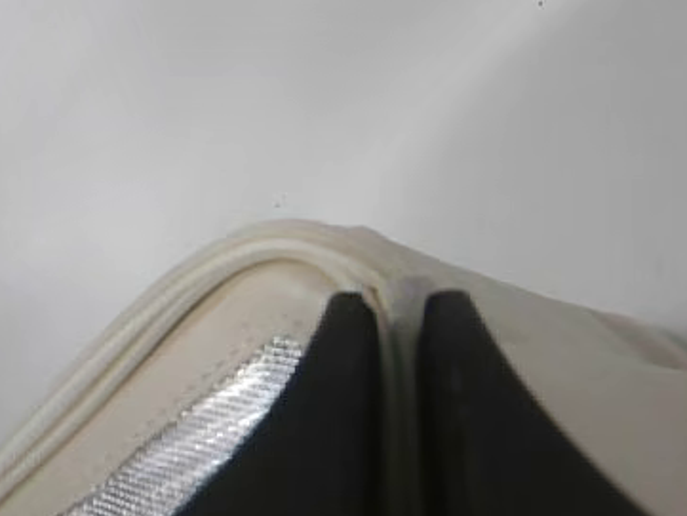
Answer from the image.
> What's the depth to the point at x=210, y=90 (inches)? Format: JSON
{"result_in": 14.6}
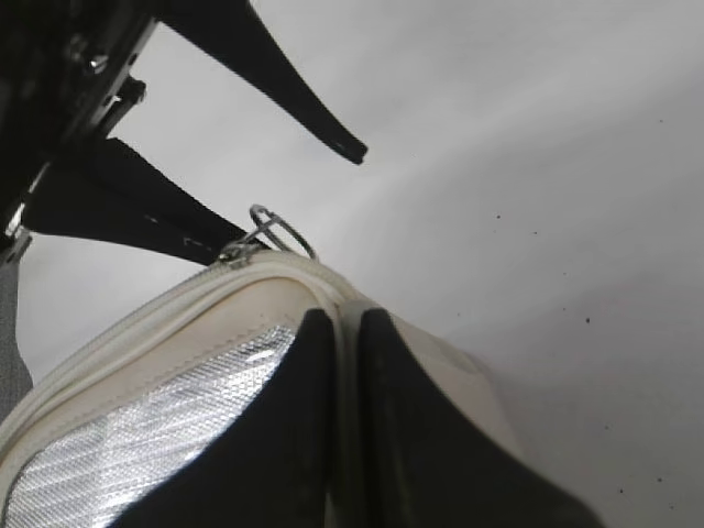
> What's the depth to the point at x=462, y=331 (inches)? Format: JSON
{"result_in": 9.5}
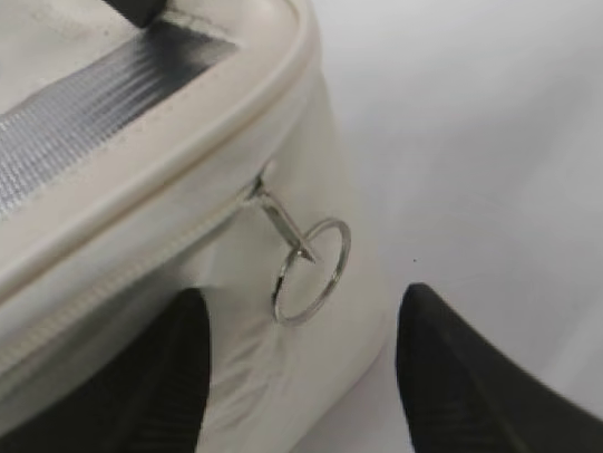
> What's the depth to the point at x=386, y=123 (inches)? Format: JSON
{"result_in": 10.9}
